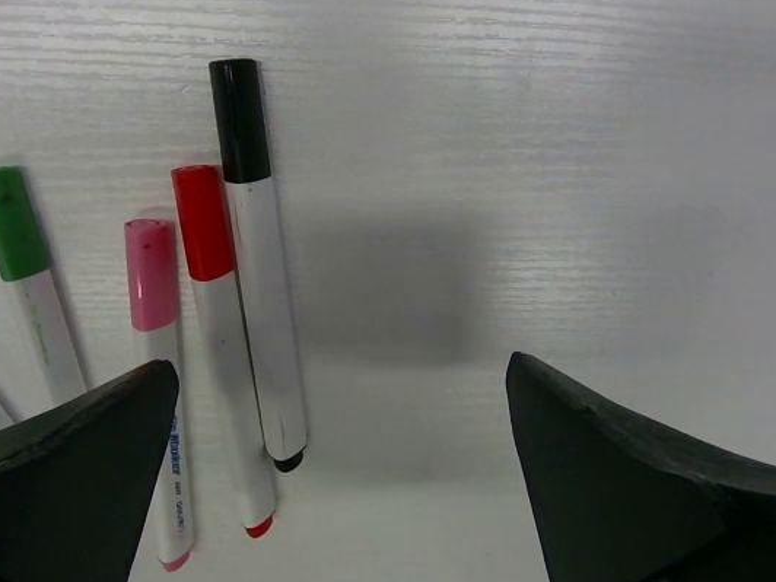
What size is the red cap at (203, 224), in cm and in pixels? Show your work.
True span ~ 3.2 cm
Edge pixels: (194, 165), (213, 278)
Span in the image = sqrt((213 - 194)**2 + (278 - 165)**2) = 115 px
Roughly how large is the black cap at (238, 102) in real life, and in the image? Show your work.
True span ~ 3.1 cm
Edge pixels: (232, 58), (249, 181)
Span in the image = sqrt((249 - 232)**2 + (181 - 58)**2) = 124 px
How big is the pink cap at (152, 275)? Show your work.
True span ~ 3.2 cm
Edge pixels: (148, 220), (157, 327)
Span in the image = sqrt((157 - 148)**2 + (327 - 220)**2) = 107 px
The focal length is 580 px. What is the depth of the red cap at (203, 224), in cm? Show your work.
Distance = focal length * true span / span in the image = 580 * 3.2 / 115 = 16.1 cm
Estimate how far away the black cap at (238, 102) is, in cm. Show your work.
Distance = focal length * true span / span in the image = 580 * 3.1 / 124 = 14.5 cm
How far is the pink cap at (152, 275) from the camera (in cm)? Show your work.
Distance = focal length * true span / span in the image = 580 * 3.2 / 107 = 17.3 cm
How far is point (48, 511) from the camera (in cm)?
8.9
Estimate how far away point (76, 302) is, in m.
0.172
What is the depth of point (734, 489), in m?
0.063
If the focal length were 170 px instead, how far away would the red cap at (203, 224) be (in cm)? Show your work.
Distance = focal length * true span / span in the image = 170 * 3.2 / 115 = 4.7 cm
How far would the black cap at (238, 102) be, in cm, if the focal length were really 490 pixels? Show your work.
Distance = focal length * true span / span in the image = 490 * 3.1 / 124 = 12.2 cm
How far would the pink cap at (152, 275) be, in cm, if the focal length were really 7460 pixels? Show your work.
Distance = focal length * true span / span in the image = 7460 * 3.2 / 107 = 223.1 cm
